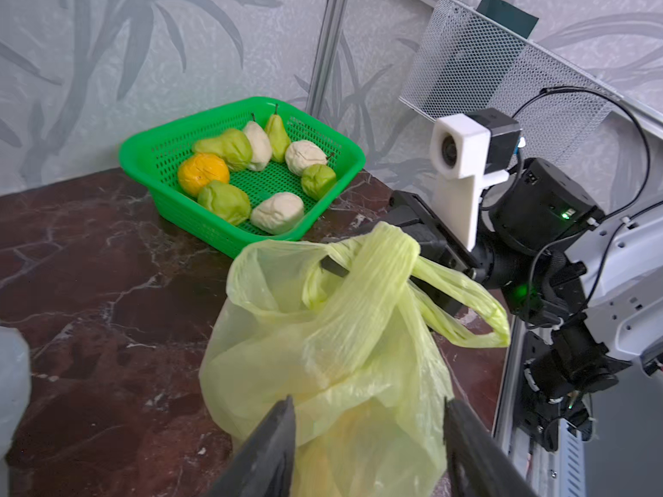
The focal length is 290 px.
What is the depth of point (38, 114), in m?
0.390
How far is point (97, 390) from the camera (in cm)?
29.0
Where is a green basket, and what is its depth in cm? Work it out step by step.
Location: (154, 152)
Edges: (165, 124), (320, 215)
Apparent size = sqrt((320 - 165)^2 + (215 - 124)^2) = 180 px
True size: about 27.0 cm
Depth = focal length * true size / apparent size = 290 * 27.0 / 180 = 43.5 cm
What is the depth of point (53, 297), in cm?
32.8
